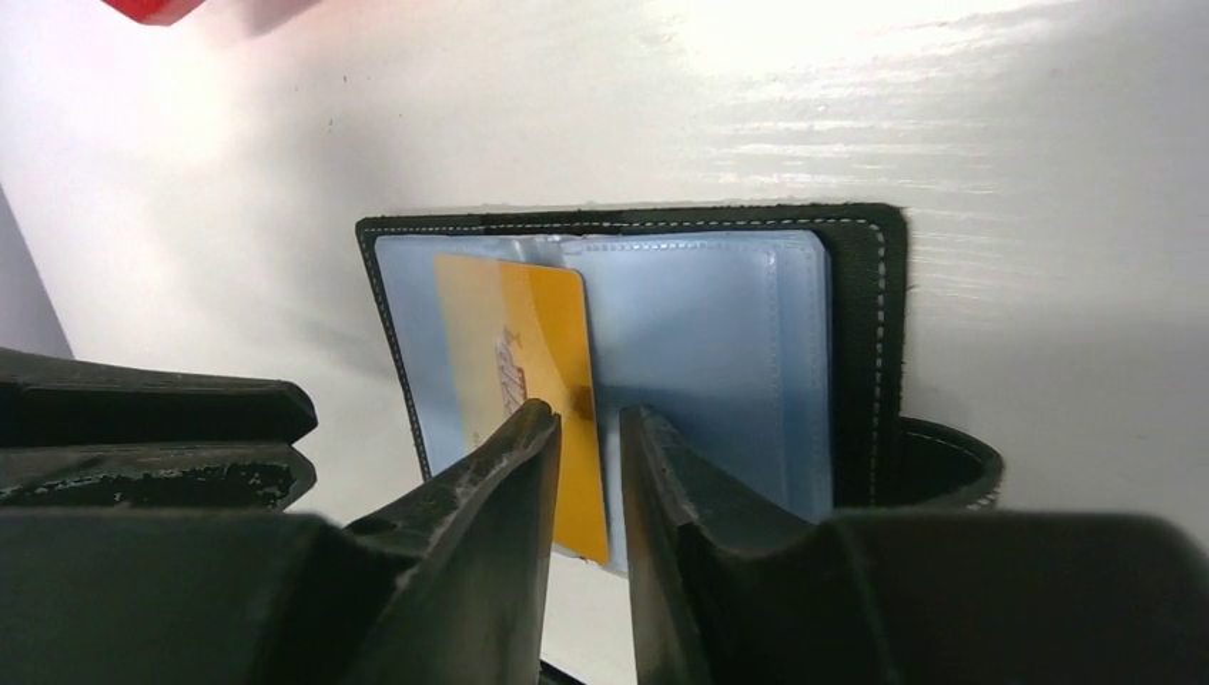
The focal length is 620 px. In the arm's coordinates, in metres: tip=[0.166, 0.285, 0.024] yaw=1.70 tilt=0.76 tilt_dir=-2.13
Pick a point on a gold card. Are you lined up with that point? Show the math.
Gold card: pixel (513, 313)
Where the gripper would land if lowered vertically: (601, 406)
Gap right in the image ≈ -0.029 m
Gap up in the image ≈ 0.018 m
Image right, in the arm's axes = (cos(yaw), sin(yaw)) = (cos(1.70), sin(1.70)) = (-0.129, 0.992)
Image up, in the arm's axes = (-sin(yaw), cos(yaw)) = (-0.992, -0.129)
Move = gap right × image right + gap up × image up = -0.029 × (-0.129, 0.992) + 0.018 × (-0.992, -0.129) = (-0.014, -0.031) m
New position = tip + move = (0.166, 0.285) + (-0.014, -0.031) = (0.152, 0.254) m
Distance to move = √((-0.014)² + (-0.031)²) = 0.034 m
Lined up (within 0.02 m)? 0.034 ≥ 0.02, so no
